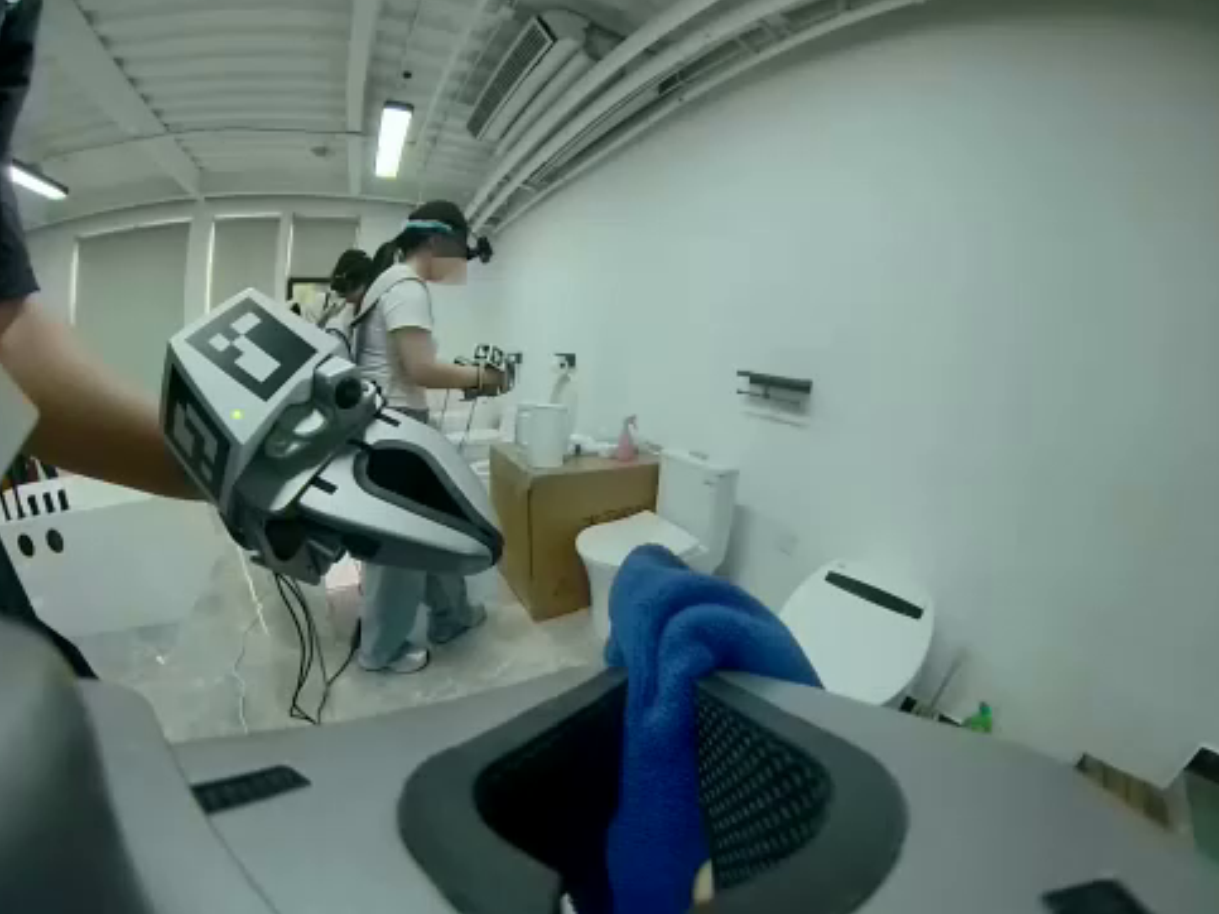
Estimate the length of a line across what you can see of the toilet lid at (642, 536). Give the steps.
True size ≈ 44.1 cm
Edge pixels: (576, 545), (684, 532)
Size in the image = √((684 - 576)² + (545 - 532)²) = 109 px
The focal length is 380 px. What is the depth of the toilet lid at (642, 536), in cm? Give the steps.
Distance from the camera = focal length · true size / size in the image = 380 · 44.1 / 109 = 153.7 cm
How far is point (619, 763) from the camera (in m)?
0.091
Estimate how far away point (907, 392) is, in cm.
112.3
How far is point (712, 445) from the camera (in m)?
1.806
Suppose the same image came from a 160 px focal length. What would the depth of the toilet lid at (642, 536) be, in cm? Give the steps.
Distance from the camera = focal length · true size / size in the image = 160 · 44.1 / 109 = 64.7 cm
